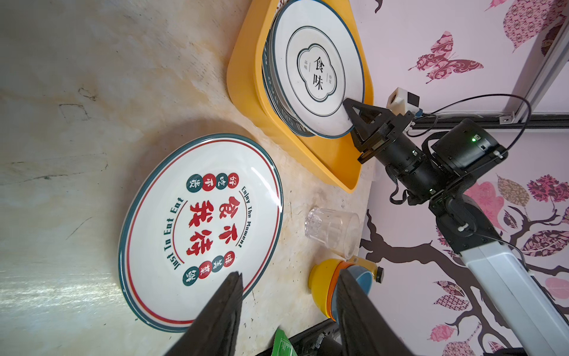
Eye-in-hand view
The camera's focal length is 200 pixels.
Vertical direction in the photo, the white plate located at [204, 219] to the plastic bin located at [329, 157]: up.
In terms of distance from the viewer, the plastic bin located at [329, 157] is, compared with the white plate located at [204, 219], farther.
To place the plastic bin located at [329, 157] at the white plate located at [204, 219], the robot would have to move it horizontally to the left in the image.
